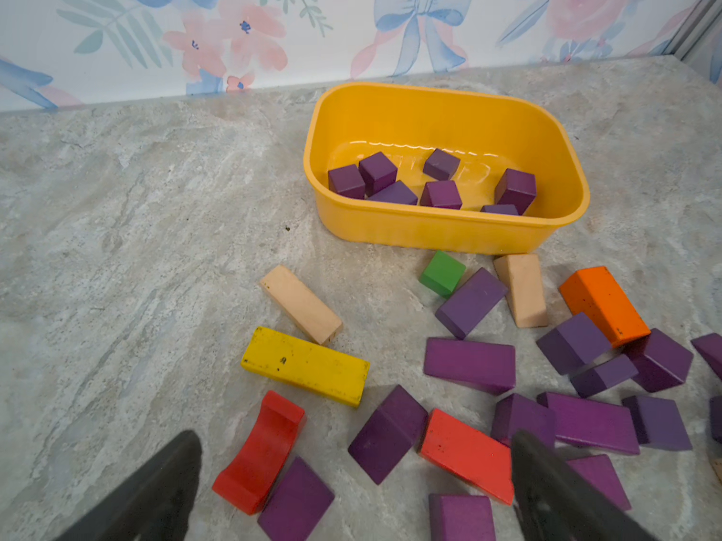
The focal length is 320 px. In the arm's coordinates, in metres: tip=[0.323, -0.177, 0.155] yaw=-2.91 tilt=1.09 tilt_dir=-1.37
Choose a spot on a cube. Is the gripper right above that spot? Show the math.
Cube: pixel (660, 430)
Spot straight below the gripper: (345, 474)
Error right in the picture ≈ 0.218 m
Error up in the picture ≈ 0.023 m
Picture right, in the arm's axes = (cos(yaw), sin(yaw)) = (cos(-2.91), sin(-2.91)) = (-0.973, -0.230)
Picture up, in the arm's axes = (-sin(yaw), cos(yaw)) = (0.230, -0.973)
Move = error right × picture right + error up × picture up = 0.218 × (-0.973, -0.230) + 0.023 × (0.230, -0.973) = (-0.207, -0.073) m
Target = tip + move = (0.323, -0.177) + (-0.207, -0.073) = (0.116, -0.250) m
Length of the move = √((-0.207)² + (-0.073)²) = 0.219 m
Lined up (within 0.02 m)? 0.219 ≥ 0.02, so no
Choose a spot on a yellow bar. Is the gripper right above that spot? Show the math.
Yellow bar: pixel (278, 357)
Spot straight below the gripper: (345, 474)
Error right in the picture ≈ -0.050 m
Error up in the picture ≈ 0.067 m
Picture right, in the arm's axes = (cos(yaw), sin(yaw)) = (cos(-2.91), sin(-2.91)) = (-0.973, -0.230)
Picture up, in the arm's axes = (-sin(yaw), cos(yaw)) = (0.230, -0.973)
Move = error right × picture right + error up × picture up = -0.050 × (-0.973, -0.230) + 0.067 × (0.230, -0.973) = (0.064, -0.054) m
Target = tip + move = (0.323, -0.177) + (0.064, -0.054) = (0.387, -0.231) m
Length of the move = √(0.064² + (-0.054)²) = 0.084 m
Lined up (within 0.02 m)? 0.084 ≥ 0.02, so no
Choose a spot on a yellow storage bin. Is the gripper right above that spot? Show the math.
Yellow storage bin: pixel (501, 132)
Spot straight below the gripper: (345, 474)
Error right in the picture ≈ 0.168 m
Error up in the picture ≈ 0.298 m
Picture right, in the arm's axes = (cos(yaw), sin(yaw)) = (cos(-2.91), sin(-2.91)) = (-0.973, -0.230)
Picture up, in the arm's axes = (-sin(yaw), cos(yaw)) = (0.230, -0.973)
Move = error right × picture right + error up × picture up = 0.168 × (-0.973, -0.230) + 0.298 × (0.230, -0.973) = (-0.095, -0.329) m
Target = tip + move = (0.323, -0.177) + (-0.095, -0.329) = (0.228, -0.506) m
Length of the move = √((-0.095)² + (-0.329)²) = 0.342 m
Lined up (within 0.02 m)? 0.342 ≥ 0.02, so no
